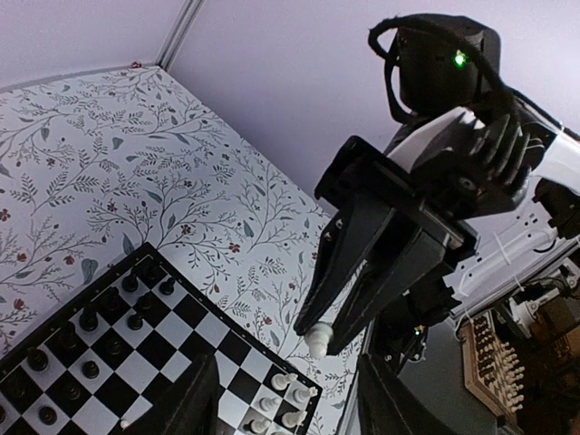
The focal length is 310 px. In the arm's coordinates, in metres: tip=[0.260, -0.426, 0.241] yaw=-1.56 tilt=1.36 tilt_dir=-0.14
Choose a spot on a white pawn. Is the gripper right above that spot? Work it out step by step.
White pawn: at (281, 381)
Spot straight below the gripper: (144, 427)
Gap right in the image ≈ 0.135 m
Gap up in the image ≈ 0.080 m
Image right, in the arm's axes = (cos(yaw), sin(yaw)) = (cos(-1.56), sin(-1.56)) = (0.011, -1.000)
Image up, in the arm's axes = (-sin(yaw), cos(yaw)) = (1.000, 0.011)
Move = gap right · image right + gap up · image up = 0.135 · (0.011, -1.000) + 0.080 · (1.000, 0.011) = (0.081, -0.134) m
New position = tip + move = (0.260, -0.426) + (0.081, -0.134) = (0.341, -0.560) m
Distance to move = √(0.081² + (-0.134)²) = 0.157 m
Lined up (within 0.02 m)? 0.157 ≥ 0.02, so no
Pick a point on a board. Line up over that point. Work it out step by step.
Board: at (140, 362)
Spot straight below the gripper: (144, 427)
Gap right in the image ≈ -0.020 m
Gap up in the image ≈ 0.059 m
Image right, in the arm's axes = (cos(yaw), sin(yaw)) = (cos(-1.56), sin(-1.56)) = (0.011, -1.000)
Image up, in the arm's axes = (-sin(yaw), cos(yaw)) = (1.000, 0.011)
Move = gap right · image right + gap up · image up = -0.020 · (0.011, -1.000) + 0.059 · (1.000, 0.011) = (0.059, 0.021) m
New position = tip + move = (0.260, -0.426) + (0.059, 0.021) = (0.319, -0.405) m
Distance to move = √(0.059² + 0.021²) = 0.063 m
Lined up to begin with (within 0.02 m)? 0.063 ≥ 0.02, so no
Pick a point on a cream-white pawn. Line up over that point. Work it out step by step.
Cream-white pawn: at (291, 419)
Spot straight below the gripper: (144, 427)
Gap right in the image ≈ 0.145 m
Gap up in the image ≈ 0.034 m
Image right, in the arm's axes = (cos(yaw), sin(yaw)) = (cos(-1.56), sin(-1.56)) = (0.011, -1.000)
Image up, in the arm's axes = (-sin(yaw), cos(yaw)) = (1.000, 0.011)
Move = gap right · image right + gap up · image up = 0.145 · (0.011, -1.000) + 0.034 · (1.000, 0.011) = (0.036, -0.145) m
New position = tip + move = (0.260, -0.426) + (0.036, -0.145) = (0.296, -0.571) m
Distance to move = √(0.036² + (-0.145)²) = 0.149 m
Lined up to begin with (within 0.02 m)? 0.149 ≥ 0.02, so no
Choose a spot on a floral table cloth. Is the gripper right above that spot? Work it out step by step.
Floral table cloth: at (118, 162)
Spot straight below the gripper: (144, 427)
Gap right in the image ≈ -0.146 m
Gap up in the image ≈ 0.317 m
Image right, in the arm's axes = (cos(yaw), sin(yaw)) = (cos(-1.56), sin(-1.56)) = (0.011, -1.000)
Image up, in the arm's axes = (-sin(yaw), cos(yaw)) = (1.000, 0.011)
Move = gap right · image right + gap up · image up = -0.146 · (0.011, -1.000) + 0.317 · (1.000, 0.011) = (0.315, 0.149) m
New position = tip + move = (0.260, -0.426) + (0.315, 0.149) = (0.575, -0.277) m
Distance to move = √(0.315² + 0.149²) = 0.348 m
Lined up (within 0.02 m)? 0.348 ≥ 0.02, so no
